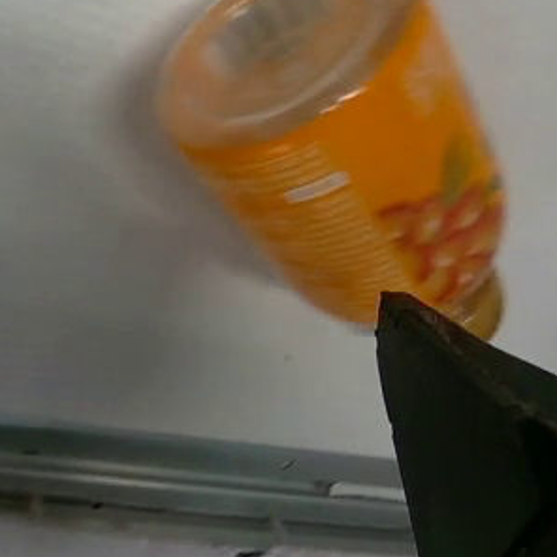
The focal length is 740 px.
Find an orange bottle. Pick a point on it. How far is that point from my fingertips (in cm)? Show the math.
Where the fingertips would meet: at (167, 306), depth: about 14.9 cm
Orange bottle: at (315, 98), depth: about 14.1 cm
Ahead = object depth - fingertip depth = 14.1 - 14.9 = -0.8 cm
Right of the fingertips: about 2.8 cm
Down from the fingertips: about -4.1 cm
Total distance = sqrt(ahead^2 + right^2 + down^2) = sqrt((-0.8)^2 + 2.8^2 + (-4.1)^2) = 5.0 cm
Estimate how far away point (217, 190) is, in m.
0.17
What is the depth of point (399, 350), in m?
0.13
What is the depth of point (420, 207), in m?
0.15
